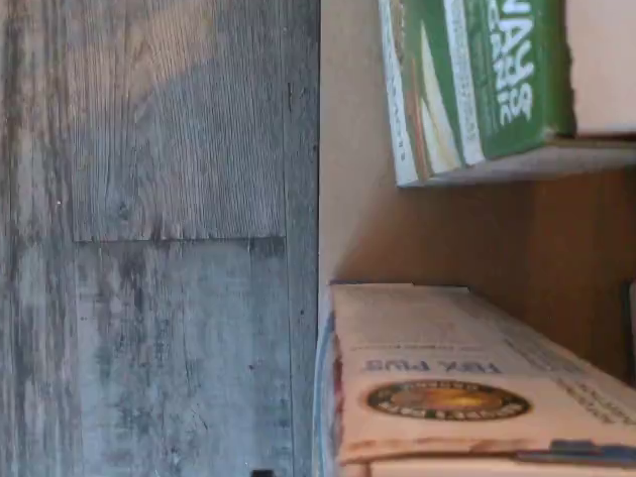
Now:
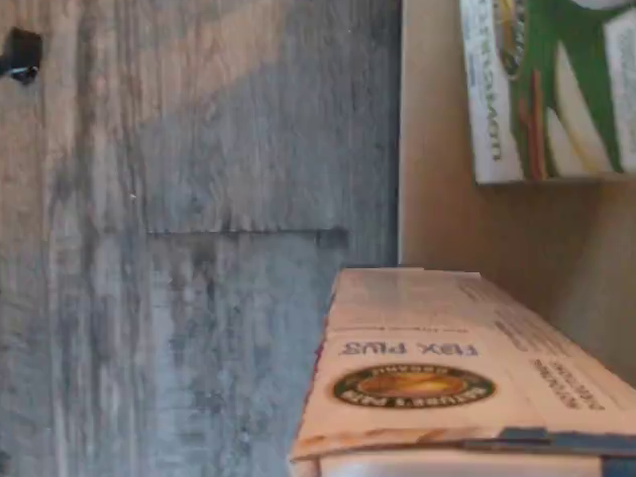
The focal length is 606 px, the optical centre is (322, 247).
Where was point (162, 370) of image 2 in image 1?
[88, 386]
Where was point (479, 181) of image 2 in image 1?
[398, 184]
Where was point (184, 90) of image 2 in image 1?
[112, 91]
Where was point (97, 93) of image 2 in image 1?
[24, 95]
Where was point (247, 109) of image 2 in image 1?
[178, 111]
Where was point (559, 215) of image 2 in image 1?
[489, 222]
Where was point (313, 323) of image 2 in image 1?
[247, 337]
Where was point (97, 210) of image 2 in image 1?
[22, 216]
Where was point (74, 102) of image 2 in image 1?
out of view
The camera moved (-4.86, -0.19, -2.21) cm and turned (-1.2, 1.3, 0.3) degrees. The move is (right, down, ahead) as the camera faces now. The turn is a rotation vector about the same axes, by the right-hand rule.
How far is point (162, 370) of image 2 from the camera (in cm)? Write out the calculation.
Same point in image 1: (88, 386)
Lens distortion: small
Without the rotation = (88, 386) rotated by (1.2, -1.3, -0.3) degrees = (74, 375)
Shift in x = 74 - 162 = -88 px
Pixels from centre = 74 - 322 = -248 px
Depth = (focal length * move right - pixels from centre * move ahead) / shift = (606 * (-4.86) - (-248) * (-2.21)) / (-88) = (-2945.16 - 548.08) / (-88) = -3493.24 / (-88) = 39.7 cm
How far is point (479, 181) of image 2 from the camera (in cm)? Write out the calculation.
Same point in image 1: (398, 184)
Lens distortion: small
Without the rotation = (398, 184) rotated by (1.2, -1.3, -0.3) degrees = (384, 171)
Shift in x = 384 - 479 = -95 px
Pixels from centre = 384 - 322 = 62 px
Depth = (focal length * move right - pixels from centre * move ahead) / shift = (606 * (-4.86) - 62 * (-2.21)) / (-95) = (-2945.16 - (-137.02)) / (-95) = -2808.14 / (-95) = 29.6 cm
